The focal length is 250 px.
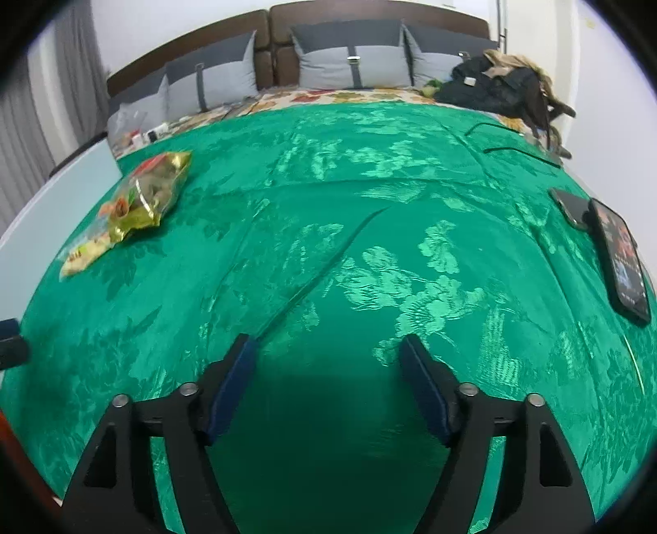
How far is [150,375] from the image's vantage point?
0.386 ft

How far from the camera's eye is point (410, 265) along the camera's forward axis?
15.5 cm

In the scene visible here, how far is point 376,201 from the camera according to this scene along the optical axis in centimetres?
20.2

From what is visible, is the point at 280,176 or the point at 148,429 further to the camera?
the point at 280,176

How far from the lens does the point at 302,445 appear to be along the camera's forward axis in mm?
94

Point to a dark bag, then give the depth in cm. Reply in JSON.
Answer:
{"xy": [497, 88], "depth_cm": 69.2}

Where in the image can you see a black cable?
[538,158]

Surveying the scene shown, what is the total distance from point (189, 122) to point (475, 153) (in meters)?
1.195

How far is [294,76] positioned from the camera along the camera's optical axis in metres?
1.040

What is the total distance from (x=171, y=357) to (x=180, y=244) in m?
0.108

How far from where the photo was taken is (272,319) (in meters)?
0.139

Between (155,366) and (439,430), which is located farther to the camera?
(155,366)

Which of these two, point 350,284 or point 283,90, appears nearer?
point 350,284

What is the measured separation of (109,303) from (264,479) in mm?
187

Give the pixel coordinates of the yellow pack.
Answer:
(84, 255)

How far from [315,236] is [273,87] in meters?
1.362

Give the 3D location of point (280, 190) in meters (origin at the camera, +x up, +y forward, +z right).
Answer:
(0.077, 0.230, -0.042)

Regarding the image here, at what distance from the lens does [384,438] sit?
0.092 metres

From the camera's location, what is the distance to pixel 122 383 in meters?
0.113

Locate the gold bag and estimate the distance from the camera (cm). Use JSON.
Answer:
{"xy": [148, 193], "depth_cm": 19.2}

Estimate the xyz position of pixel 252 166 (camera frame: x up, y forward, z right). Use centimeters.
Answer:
(12.5, 27.6, -8.6)
